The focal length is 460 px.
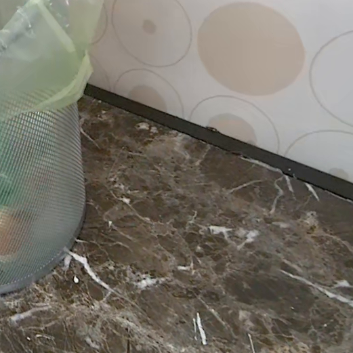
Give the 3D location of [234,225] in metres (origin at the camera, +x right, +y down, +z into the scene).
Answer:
(0.049, 0.045, 0.521)

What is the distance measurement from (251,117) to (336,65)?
10.9cm

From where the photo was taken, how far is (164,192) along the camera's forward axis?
0.540 meters

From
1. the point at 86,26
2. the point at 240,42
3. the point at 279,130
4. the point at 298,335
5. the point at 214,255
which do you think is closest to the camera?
the point at 86,26

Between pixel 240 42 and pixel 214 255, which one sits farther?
pixel 240 42

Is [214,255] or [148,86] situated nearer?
[214,255]

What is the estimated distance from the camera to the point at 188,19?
539 millimetres

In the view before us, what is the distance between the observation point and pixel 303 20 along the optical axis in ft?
1.613

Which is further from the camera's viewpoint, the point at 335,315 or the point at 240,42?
the point at 240,42

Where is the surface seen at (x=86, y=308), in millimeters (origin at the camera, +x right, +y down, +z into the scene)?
(-86, 120, 453)

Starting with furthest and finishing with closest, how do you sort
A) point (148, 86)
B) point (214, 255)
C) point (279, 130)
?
point (148, 86), point (279, 130), point (214, 255)

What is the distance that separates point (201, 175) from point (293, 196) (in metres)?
0.087

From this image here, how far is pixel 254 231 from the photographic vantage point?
20.36 inches

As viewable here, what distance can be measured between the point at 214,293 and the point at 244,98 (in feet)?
0.705

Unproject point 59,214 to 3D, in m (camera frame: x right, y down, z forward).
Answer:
(-0.108, 0.036, 0.437)

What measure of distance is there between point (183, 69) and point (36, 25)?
0.339 m

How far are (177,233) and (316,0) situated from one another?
0.235 metres

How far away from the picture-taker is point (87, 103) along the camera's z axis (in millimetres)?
625

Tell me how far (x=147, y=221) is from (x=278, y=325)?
142mm

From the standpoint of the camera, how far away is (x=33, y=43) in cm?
26.5

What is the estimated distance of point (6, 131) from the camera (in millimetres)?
301

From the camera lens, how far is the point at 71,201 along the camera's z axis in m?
0.449

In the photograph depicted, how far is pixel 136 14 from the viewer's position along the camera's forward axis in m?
0.565
